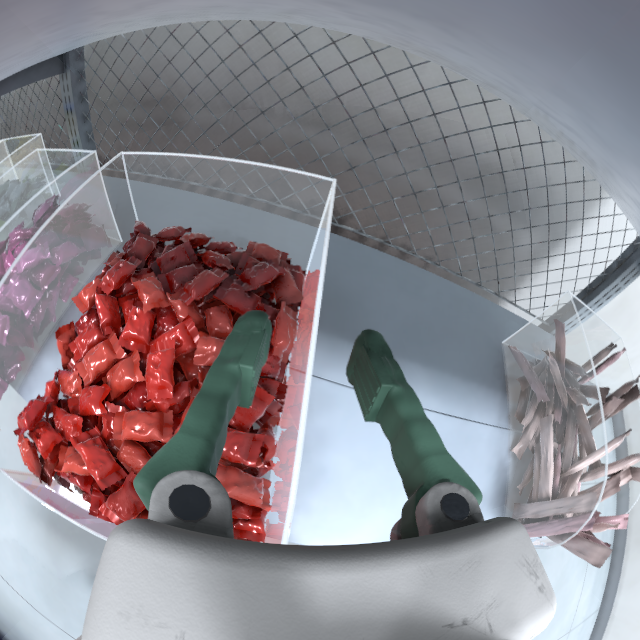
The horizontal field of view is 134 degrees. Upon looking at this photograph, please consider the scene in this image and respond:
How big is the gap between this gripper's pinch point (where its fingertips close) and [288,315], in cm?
11.3

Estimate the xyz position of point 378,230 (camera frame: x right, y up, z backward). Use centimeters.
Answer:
(14.4, 22.0, -63.9)

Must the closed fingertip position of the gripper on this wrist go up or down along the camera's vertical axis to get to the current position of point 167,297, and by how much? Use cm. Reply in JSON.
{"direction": "up", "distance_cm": 3.5}

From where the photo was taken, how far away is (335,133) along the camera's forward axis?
1.531 feet

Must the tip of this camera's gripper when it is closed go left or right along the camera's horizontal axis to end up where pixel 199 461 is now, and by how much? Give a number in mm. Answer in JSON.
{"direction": "left", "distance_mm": 25}

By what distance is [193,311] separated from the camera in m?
0.231

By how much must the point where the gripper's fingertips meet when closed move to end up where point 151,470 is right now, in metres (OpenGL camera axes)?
(-0.035, -0.022, 0.086)

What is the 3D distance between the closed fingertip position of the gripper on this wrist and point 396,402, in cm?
5.3

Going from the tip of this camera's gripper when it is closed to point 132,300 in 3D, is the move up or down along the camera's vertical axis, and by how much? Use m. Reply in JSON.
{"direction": "up", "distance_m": 0.033}

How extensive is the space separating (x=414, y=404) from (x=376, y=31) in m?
0.240

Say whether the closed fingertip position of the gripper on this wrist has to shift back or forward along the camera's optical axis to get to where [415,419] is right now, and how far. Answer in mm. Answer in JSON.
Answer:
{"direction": "back", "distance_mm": 47}

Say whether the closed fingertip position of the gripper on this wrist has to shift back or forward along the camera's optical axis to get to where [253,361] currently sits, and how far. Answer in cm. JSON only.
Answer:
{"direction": "back", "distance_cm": 3.9}

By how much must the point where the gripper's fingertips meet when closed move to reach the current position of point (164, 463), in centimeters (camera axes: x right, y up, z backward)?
(-3.3, -2.1, 8.3)

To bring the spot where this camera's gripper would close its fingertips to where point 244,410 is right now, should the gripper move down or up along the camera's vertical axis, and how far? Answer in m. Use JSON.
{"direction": "down", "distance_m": 0.053}

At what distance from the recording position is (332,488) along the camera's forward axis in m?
0.240

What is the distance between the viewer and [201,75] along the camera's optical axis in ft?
1.255

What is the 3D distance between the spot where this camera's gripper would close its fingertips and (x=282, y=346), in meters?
0.104

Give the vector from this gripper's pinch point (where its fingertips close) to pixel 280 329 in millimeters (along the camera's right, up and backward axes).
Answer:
(-30, 5, -102)

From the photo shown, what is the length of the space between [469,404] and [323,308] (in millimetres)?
243

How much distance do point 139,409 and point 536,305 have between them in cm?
95.1
